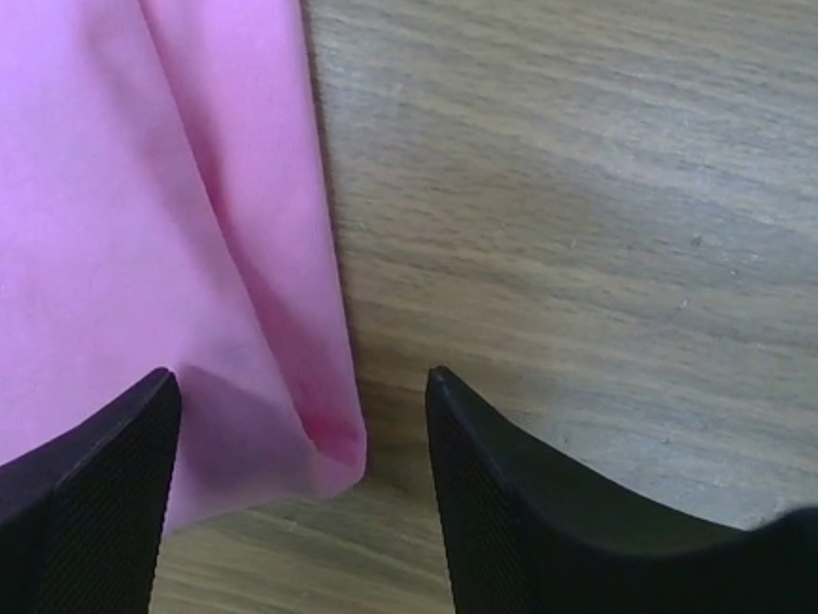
fingertip-to-pink cloth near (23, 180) lateral offset: 2.5 inches left
the pink cloth approach-axis distance ahead of gripper: 1.8 inches
